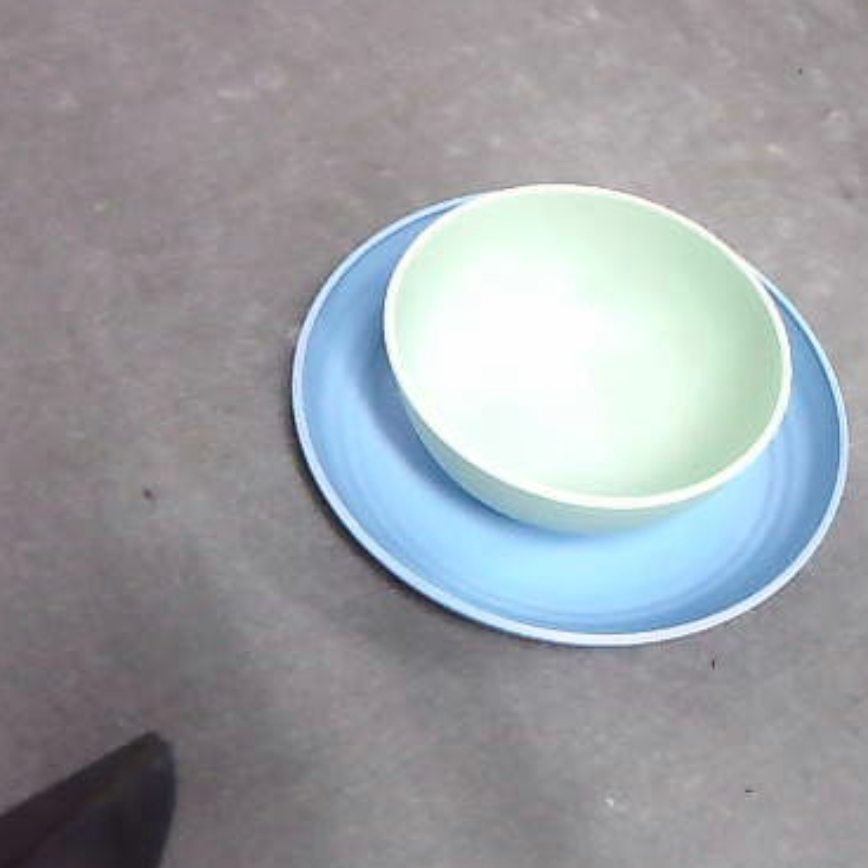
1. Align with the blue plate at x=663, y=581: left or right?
right
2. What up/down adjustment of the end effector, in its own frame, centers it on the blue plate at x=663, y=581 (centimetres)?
8.5 centimetres down
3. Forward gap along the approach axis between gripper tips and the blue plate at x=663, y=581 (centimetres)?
23.3 centimetres
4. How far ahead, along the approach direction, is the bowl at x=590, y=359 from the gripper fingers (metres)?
0.310 metres
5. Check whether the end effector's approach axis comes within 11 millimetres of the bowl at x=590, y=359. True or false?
false
